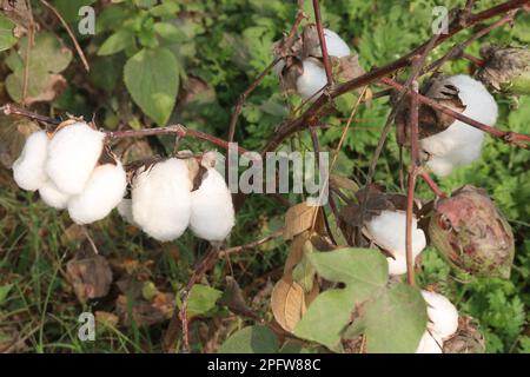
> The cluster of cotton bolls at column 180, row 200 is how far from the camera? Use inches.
Maybe 23.8 inches.
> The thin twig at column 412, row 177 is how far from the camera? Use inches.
Maybe 21.1 inches.
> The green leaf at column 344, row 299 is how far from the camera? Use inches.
Maybe 20.7 inches.
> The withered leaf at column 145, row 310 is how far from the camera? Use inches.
Maybe 36.0 inches.
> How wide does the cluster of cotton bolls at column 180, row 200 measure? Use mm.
About 57 millimeters, judging by the image.
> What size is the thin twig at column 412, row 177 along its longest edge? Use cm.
It comes to about 9.4 centimeters.
